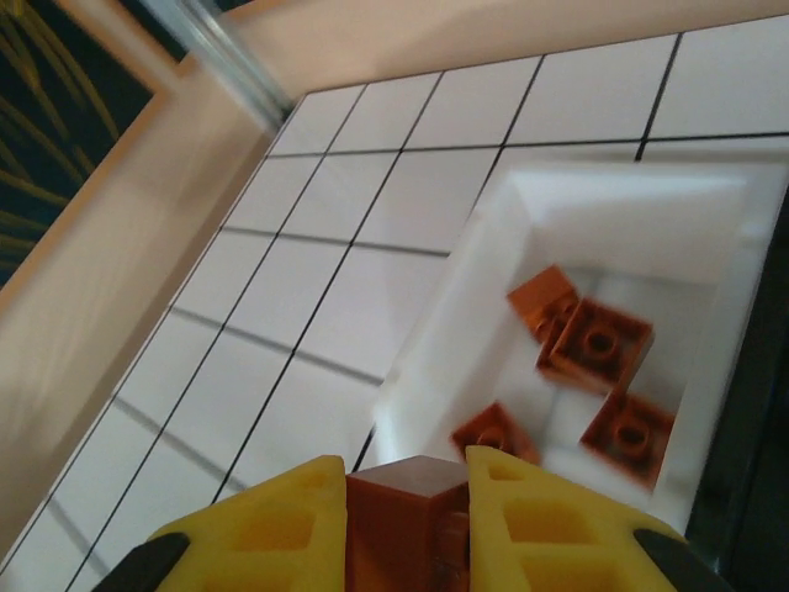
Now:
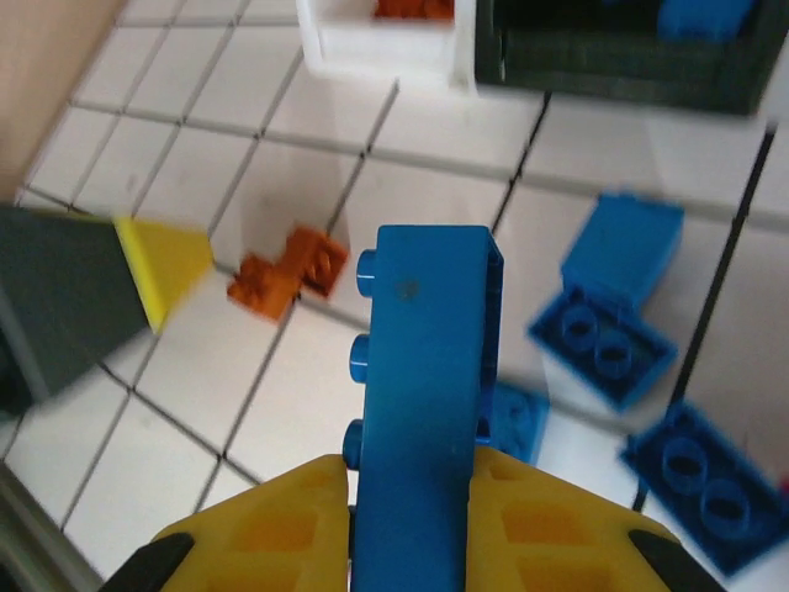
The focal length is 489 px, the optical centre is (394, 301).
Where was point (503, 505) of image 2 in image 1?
on the gripper
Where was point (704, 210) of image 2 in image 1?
out of view
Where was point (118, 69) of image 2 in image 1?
[164, 368]
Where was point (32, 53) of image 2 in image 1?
[82, 336]
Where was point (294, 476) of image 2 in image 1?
on the gripper
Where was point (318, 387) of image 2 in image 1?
out of view
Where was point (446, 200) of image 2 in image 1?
out of view
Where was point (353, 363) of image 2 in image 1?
moved
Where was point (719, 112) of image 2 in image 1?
out of view
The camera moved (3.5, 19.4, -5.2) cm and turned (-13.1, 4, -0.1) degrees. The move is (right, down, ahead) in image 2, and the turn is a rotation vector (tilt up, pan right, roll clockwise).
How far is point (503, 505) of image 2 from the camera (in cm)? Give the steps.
In image 1: it moves with the camera, so can't triangulate
Depth by eye ≈ 7.0 cm
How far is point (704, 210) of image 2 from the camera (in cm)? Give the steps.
In image 1: out of view, so can't triangulate
Depth by eye ≈ 20.6 cm
